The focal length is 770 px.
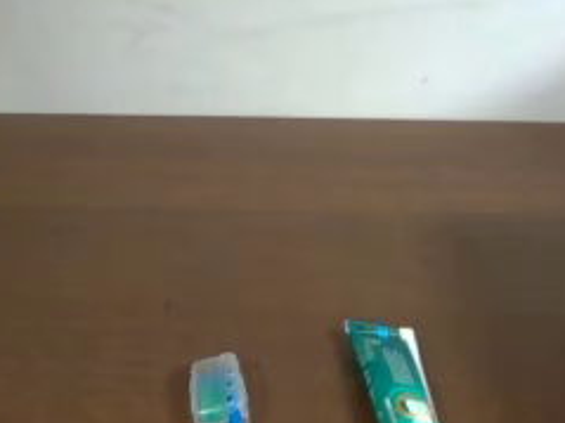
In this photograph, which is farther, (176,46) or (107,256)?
(176,46)

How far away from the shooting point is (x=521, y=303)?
1.397ft

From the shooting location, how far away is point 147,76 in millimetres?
613

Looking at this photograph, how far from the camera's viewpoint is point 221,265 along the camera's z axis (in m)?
0.44

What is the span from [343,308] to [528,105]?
314mm

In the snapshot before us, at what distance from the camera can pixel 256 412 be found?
0.34 meters

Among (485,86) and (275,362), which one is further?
(485,86)

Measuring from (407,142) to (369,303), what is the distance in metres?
0.21

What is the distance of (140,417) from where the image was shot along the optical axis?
1.086 ft

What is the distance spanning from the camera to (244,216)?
0.49 m

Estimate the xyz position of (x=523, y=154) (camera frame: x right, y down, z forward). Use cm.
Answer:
(17.1, -4.1, 58.6)

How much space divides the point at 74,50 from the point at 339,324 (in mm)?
335

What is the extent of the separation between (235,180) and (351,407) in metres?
0.22

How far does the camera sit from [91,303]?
1.305ft

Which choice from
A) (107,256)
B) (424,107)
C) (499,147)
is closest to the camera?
(107,256)

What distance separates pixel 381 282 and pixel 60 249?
185 millimetres

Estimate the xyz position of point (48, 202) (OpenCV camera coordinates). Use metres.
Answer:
(-0.154, -0.006, 0.488)

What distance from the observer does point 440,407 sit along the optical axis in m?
0.35

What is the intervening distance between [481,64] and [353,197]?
183 mm

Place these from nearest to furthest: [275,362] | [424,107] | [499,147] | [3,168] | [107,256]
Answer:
[275,362], [107,256], [3,168], [499,147], [424,107]

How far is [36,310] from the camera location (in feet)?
1.28

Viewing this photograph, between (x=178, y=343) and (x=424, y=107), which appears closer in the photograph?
(x=178, y=343)

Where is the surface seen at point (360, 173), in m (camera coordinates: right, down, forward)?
(0.052, -0.026, 0.546)
